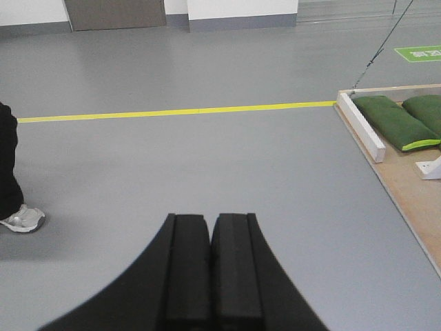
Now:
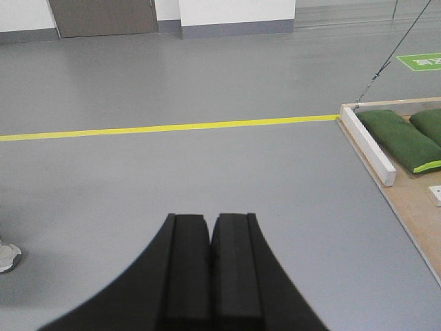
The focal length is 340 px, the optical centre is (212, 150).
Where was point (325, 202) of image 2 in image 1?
[320, 175]
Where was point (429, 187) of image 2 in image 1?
[416, 163]
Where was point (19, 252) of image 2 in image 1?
[43, 214]
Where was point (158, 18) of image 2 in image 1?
[167, 13]
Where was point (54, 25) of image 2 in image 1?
[67, 19]
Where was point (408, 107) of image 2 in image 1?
[402, 93]
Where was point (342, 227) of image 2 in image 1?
[334, 197]
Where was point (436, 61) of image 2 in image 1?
[432, 53]
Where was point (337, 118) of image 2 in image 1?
[335, 104]
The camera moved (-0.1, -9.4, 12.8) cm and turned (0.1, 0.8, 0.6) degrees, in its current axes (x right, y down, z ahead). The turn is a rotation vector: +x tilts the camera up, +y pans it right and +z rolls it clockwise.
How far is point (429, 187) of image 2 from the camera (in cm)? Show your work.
In image 1: (416, 163)
Lens distortion: small
Corrected for the turn = (416, 163) rotated by (-0.1, -0.8, -0.6) degrees = (410, 161)
Parallax in y = 161 - 187 = -26 px
Pixels from centre = 161 - 150 = 11 px
Depth = (focal length × move down - pixels from centre × move ahead) / parallax = (340 × (-9.4) - 11 × 12.8) / (-26) = (-3196 - 140.8) / (-26) = -3336.8 / (-26) = 128.3 cm
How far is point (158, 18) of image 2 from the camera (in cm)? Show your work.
In image 1: (167, 13)
Lens distortion: small
Corrected for the turn = (167, 13) rotated by (-0.1, -0.8, -0.6) degrees = (161, 14)
Parallax in y = 14 - 18 = -4 px, too small to triangulate
Depth ≈ 317.1 cm
